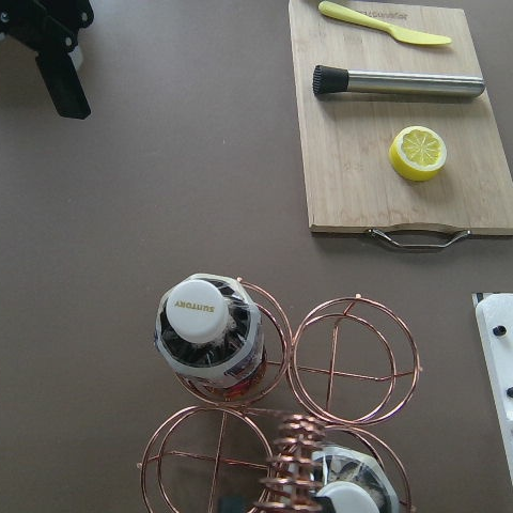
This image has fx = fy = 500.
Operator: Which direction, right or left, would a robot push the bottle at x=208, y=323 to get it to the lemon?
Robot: right
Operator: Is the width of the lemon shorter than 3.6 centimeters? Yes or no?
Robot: no
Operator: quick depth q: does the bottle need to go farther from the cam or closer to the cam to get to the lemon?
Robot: farther
